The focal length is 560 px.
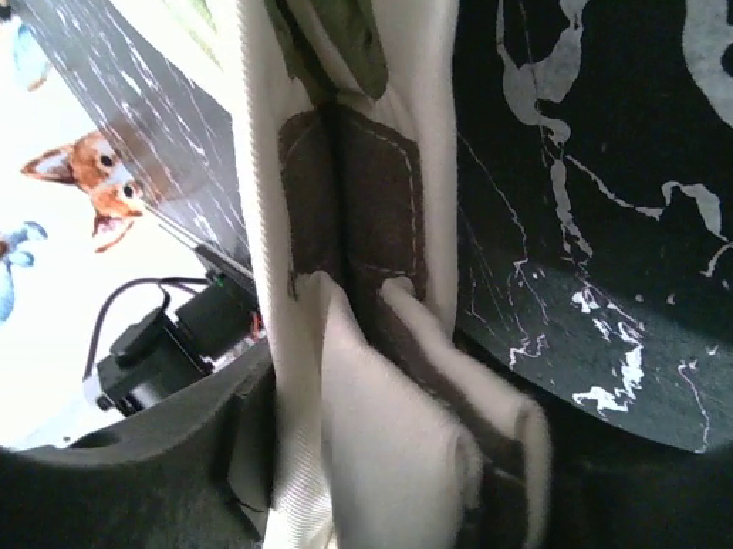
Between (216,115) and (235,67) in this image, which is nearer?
(235,67)

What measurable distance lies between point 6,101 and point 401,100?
712 mm

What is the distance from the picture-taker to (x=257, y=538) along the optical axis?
0.106m

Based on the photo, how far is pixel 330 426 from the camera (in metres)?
0.100

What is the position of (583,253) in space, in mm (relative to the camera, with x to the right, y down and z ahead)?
(52, -5, 131)

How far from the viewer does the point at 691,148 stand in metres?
0.092

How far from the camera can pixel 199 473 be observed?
7.2 centimetres

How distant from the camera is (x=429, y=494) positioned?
2.82 inches

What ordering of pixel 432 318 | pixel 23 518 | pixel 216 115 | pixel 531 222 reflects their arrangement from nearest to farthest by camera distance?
pixel 23 518 < pixel 432 318 < pixel 531 222 < pixel 216 115

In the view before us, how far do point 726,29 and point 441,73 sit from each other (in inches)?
1.84

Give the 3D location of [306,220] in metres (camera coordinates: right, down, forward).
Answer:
(-0.013, -0.012, 0.124)

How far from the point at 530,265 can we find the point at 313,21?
0.084 metres

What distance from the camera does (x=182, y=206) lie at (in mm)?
542

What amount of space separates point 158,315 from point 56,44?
274mm

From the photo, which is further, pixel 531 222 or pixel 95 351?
pixel 95 351

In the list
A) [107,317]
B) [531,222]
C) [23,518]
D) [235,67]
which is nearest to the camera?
[23,518]

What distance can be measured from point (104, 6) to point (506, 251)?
0.284 meters

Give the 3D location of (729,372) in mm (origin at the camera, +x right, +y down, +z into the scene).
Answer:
(79, 21, 119)

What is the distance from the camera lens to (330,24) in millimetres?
109

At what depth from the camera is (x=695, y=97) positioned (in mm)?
86

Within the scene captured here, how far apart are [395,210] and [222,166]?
9.27 inches

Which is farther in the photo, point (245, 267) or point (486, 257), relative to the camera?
point (245, 267)

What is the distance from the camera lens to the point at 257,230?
100mm
